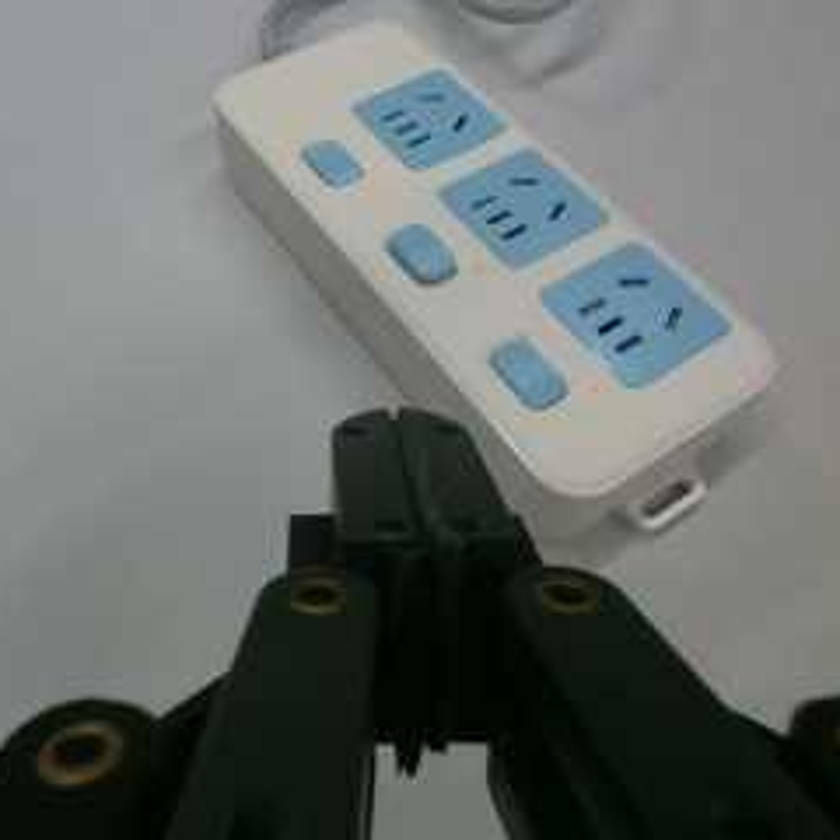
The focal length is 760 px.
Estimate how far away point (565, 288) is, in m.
0.187
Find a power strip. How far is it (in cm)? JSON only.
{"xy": [547, 330], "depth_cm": 18.1}
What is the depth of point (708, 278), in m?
0.227
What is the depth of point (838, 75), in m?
0.278
